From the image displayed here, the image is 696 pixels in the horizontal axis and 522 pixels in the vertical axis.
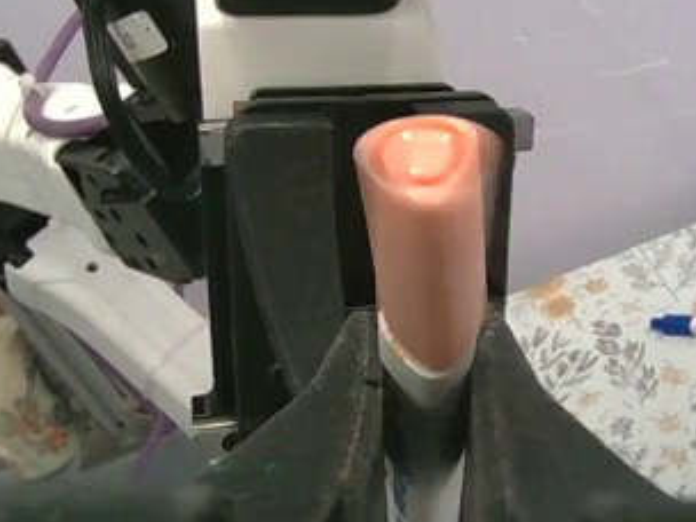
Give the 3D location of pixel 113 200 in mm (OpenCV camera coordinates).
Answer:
(-86, -23, 342)

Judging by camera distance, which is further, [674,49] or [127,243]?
[674,49]

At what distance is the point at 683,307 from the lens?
69.5 cm

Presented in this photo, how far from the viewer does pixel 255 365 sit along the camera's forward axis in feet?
0.692

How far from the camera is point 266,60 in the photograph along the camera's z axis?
0.207 m

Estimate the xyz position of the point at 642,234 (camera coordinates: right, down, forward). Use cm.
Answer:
(27.6, -2.5, 82.1)

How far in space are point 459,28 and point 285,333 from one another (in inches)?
22.87

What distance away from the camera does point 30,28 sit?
0.711 meters

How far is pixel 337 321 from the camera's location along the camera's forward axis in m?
0.186

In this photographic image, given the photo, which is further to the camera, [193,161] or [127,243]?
[127,243]

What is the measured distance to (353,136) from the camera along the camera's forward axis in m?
0.199

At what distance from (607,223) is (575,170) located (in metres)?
0.065

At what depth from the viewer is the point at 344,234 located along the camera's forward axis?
0.630ft

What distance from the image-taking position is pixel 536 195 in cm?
79.9

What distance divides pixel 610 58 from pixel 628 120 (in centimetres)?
6.1

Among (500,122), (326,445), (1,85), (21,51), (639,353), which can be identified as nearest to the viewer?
(326,445)

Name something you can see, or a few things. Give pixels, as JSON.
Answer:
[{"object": "cap", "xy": [429, 234]}]

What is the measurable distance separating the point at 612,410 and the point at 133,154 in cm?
45.7
